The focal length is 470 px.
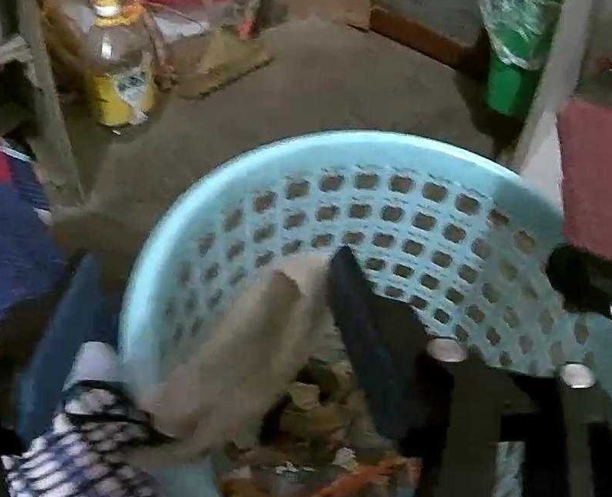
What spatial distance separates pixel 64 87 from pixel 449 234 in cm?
101.6

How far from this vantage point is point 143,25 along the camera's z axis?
3.130ft

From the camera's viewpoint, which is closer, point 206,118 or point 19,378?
point 19,378

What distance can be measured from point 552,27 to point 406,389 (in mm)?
943

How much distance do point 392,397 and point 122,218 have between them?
910 millimetres

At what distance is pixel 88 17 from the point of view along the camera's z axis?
955mm

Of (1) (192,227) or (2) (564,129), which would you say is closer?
(2) (564,129)

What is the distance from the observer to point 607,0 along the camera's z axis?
0.93 m

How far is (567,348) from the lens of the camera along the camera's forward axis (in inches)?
9.60

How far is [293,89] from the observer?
126.6 cm

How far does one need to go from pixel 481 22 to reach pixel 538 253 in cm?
128.8

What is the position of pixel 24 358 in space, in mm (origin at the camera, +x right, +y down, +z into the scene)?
(-46, 22, 70)

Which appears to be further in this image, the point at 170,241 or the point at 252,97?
the point at 252,97

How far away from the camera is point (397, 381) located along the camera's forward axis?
0.08 meters

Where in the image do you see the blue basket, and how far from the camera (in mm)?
(363, 190), 303 mm

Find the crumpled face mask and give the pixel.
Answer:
(255,342)

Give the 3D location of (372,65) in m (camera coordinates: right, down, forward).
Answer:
(0.226, -0.564, 1.410)

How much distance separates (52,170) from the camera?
0.88m

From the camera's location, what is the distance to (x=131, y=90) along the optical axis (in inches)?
37.96
